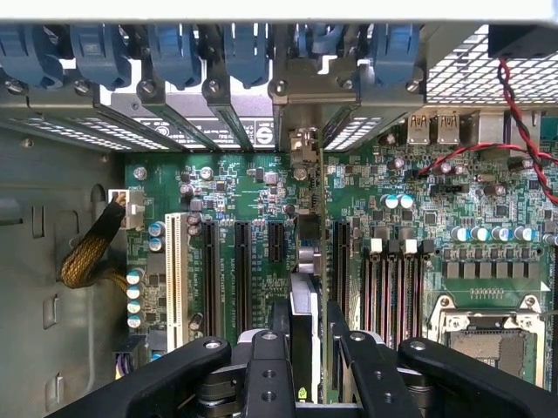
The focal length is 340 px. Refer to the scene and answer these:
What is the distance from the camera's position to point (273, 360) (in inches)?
3.65

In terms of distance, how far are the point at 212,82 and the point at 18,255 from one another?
0.108 m

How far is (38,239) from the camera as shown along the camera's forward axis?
149 mm

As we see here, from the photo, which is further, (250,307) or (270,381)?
(250,307)

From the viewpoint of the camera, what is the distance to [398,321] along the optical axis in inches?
8.49

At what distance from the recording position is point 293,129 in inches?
5.81

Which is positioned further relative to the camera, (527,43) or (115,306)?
(115,306)

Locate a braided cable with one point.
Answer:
[88,252]

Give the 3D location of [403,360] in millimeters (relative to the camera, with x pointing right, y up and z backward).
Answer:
(37, -43, -100)

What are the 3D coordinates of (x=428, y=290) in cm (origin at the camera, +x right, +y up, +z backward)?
(9.5, -4.9, -21.6)

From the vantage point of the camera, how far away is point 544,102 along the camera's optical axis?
0.173 metres

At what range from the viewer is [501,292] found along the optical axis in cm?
21.6

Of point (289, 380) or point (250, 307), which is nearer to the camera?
point (289, 380)

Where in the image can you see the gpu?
(305,262)

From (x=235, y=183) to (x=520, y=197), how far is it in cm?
18.0

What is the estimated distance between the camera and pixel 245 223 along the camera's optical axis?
212 millimetres

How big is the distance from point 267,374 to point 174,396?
0.080 feet

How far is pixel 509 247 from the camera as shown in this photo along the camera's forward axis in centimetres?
21.5
